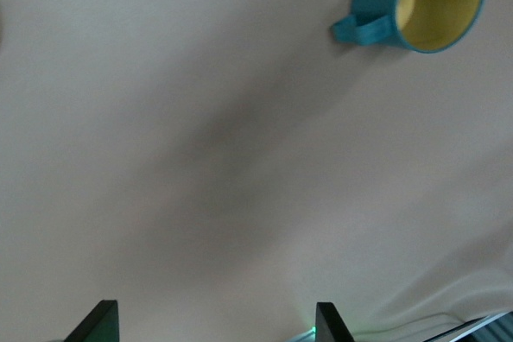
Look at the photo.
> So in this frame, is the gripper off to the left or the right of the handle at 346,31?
left
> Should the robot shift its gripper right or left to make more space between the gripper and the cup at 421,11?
left
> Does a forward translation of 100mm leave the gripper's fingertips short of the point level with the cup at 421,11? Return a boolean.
true
